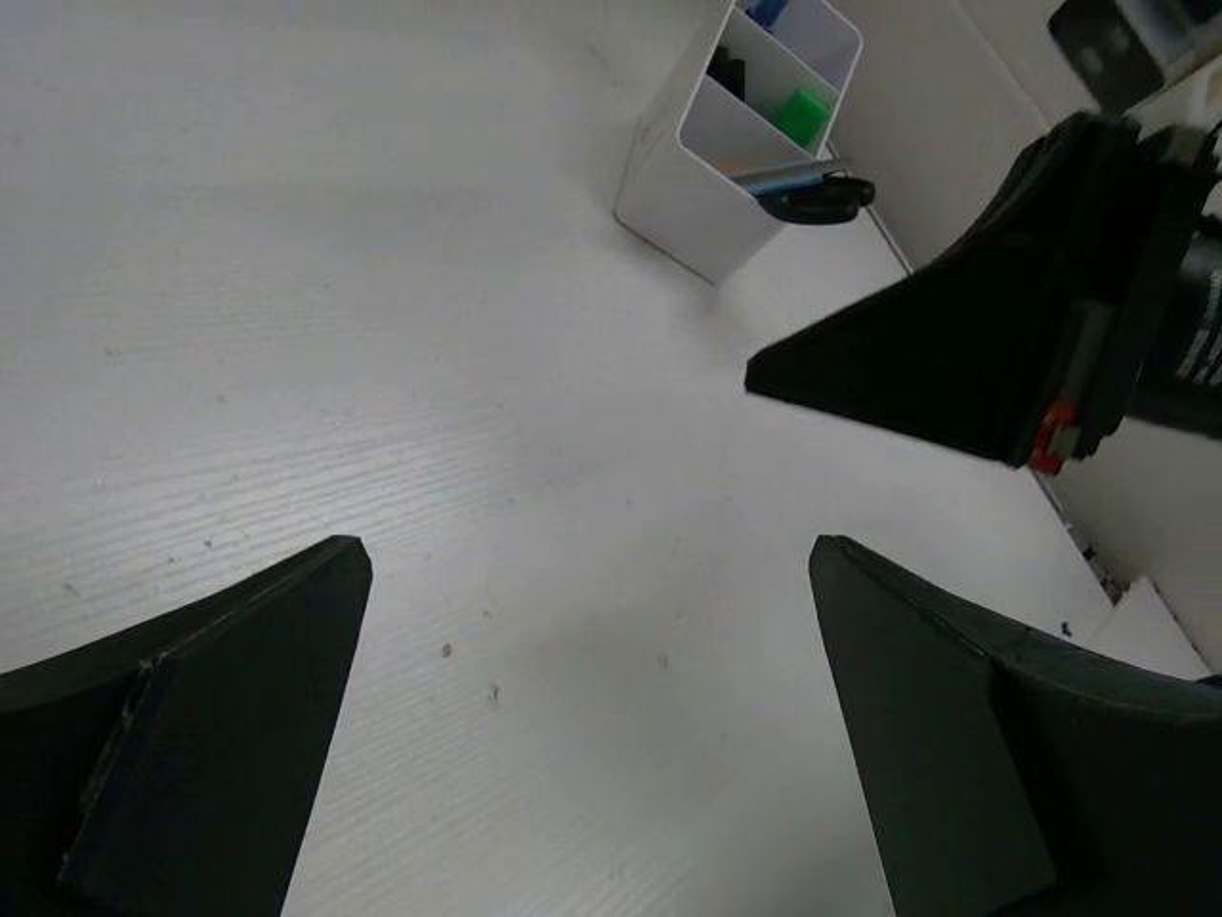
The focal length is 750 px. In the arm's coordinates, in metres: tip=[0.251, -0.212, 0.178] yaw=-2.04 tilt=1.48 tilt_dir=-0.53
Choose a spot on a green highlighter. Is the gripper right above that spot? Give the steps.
Green highlighter: pixel (799, 119)
Spot straight below the gripper: (357, 729)
Offset right in the picture ≈ 0.187 m
Offset up in the picture ≈ 0.387 m
Picture right, in the arm's axes = (cos(yaw), sin(yaw)) = (cos(-2.04), sin(-2.04)) = (-0.452, -0.892)
Picture up, in the arm's axes = (-sin(yaw), cos(yaw)) = (0.892, -0.452)
Move = offset right × picture right + offset up × picture up = 0.187 × (-0.452, -0.892) + 0.387 × (0.892, -0.452) = (0.261, -0.342) m
Goal = tip + move = (0.251, -0.212) + (0.261, -0.342) = (0.512, -0.554) m
Distance to move = √(0.261² + (-0.342)²) = 0.430 m
Lined up (within 0.02 m)? 0.430 ≥ 0.02, so no
